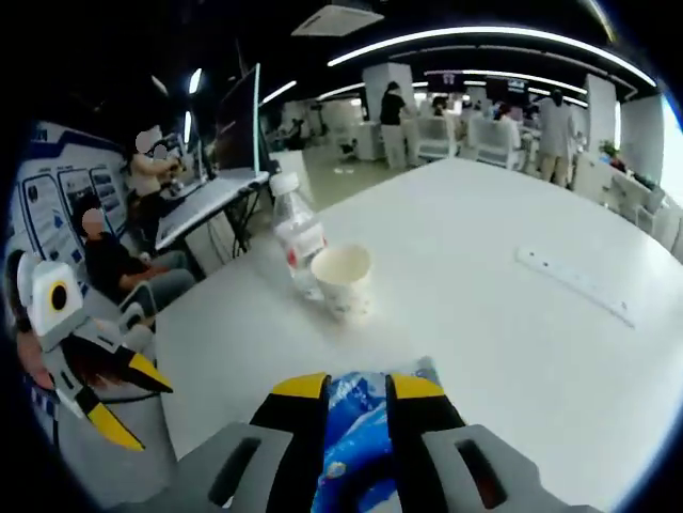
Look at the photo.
direct distance the bottle at pixel (x=297, y=227)–the paper cup at pixel (x=339, y=269): 0.069 metres
grip width for the paper cup at pixel (x=339, y=269): 0.053 metres
the paper cup at pixel (x=339, y=269) size along longest axis: 0.089 metres
